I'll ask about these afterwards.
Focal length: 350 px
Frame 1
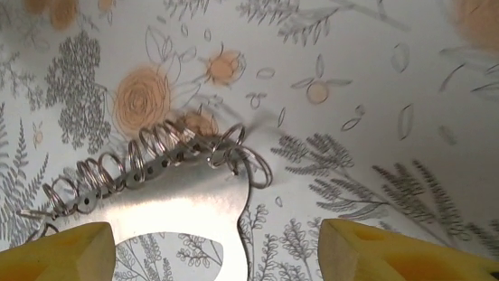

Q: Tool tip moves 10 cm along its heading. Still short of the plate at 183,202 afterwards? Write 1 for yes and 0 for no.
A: 0
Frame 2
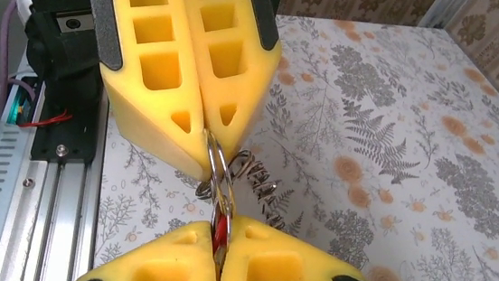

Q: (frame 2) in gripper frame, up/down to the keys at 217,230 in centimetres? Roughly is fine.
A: up by 1
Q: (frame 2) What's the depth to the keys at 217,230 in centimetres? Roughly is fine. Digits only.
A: 8
